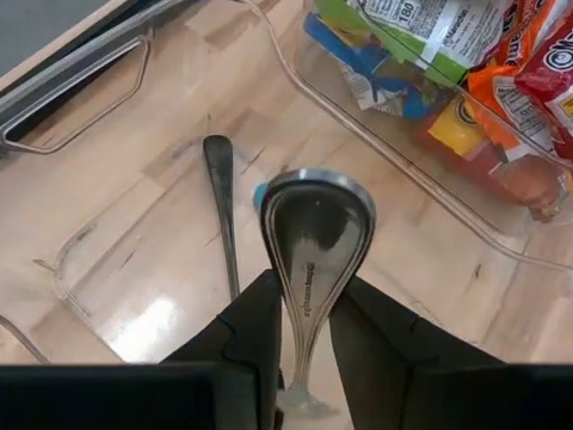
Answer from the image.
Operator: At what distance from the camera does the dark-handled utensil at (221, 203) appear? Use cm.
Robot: approximately 25.4 centimeters
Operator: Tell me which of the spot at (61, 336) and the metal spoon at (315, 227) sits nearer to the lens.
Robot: the metal spoon at (315, 227)
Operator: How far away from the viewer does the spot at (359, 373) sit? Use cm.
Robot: approximately 7.9 centimeters
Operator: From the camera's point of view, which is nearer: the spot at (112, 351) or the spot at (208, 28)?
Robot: the spot at (112, 351)
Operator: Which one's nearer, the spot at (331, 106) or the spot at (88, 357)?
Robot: the spot at (88, 357)
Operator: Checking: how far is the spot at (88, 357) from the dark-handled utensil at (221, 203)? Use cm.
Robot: approximately 11.9 centimeters
